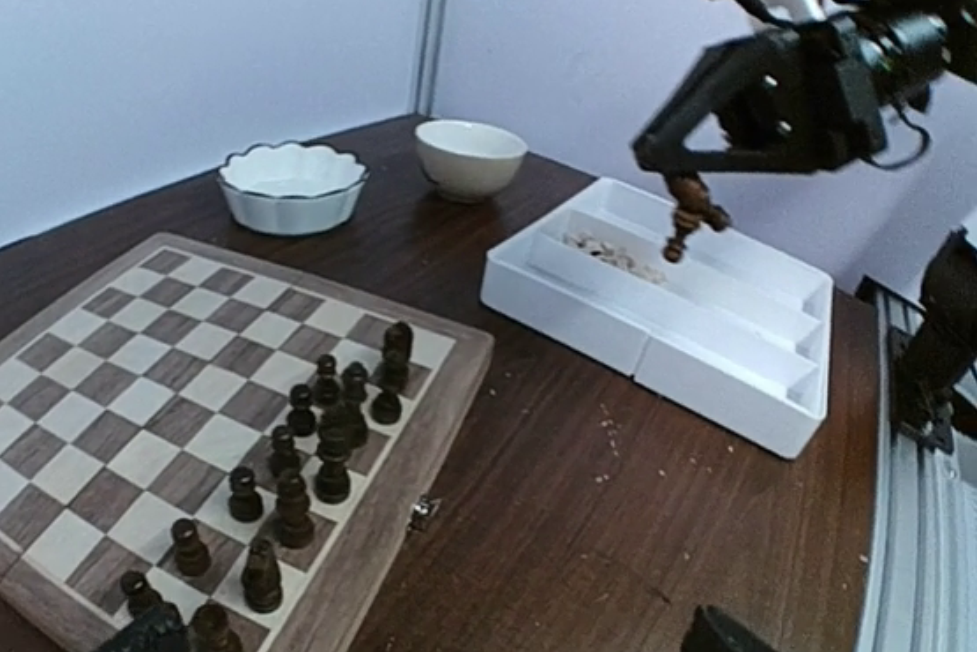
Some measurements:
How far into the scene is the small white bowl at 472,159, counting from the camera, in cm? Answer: I'd estimate 55.1 cm.
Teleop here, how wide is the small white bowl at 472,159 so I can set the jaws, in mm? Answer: I'd put it at 100 mm.
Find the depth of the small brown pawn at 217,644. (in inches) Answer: Somewhere near 7.5 in.
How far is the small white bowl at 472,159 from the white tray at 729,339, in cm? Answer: Around 28.8 cm.
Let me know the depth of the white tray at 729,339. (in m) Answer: Its depth is about 0.431 m.
